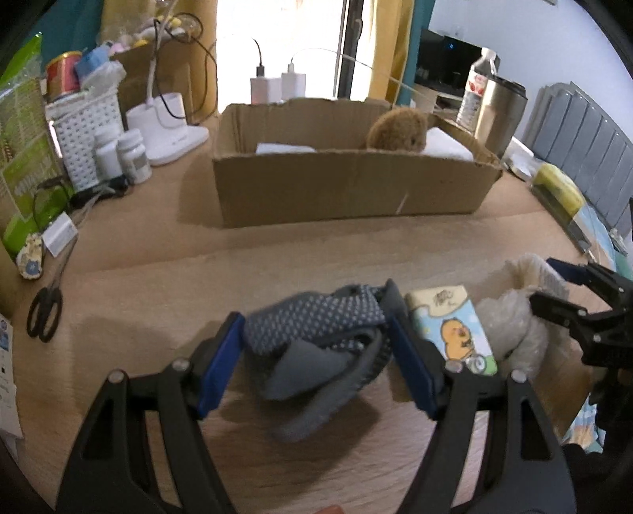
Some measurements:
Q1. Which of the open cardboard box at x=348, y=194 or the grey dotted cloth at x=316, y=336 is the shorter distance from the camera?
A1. grey dotted cloth

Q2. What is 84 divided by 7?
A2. 84 divided by 7 is 12.

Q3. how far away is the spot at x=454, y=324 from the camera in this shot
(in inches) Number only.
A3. 4.6

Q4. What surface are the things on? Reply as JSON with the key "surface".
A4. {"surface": "light wood-look tabletop"}

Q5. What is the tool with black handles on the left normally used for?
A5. Scissors are normally used for cutting things such as paper or cloth.

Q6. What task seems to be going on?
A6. Picking up a grey cloth item

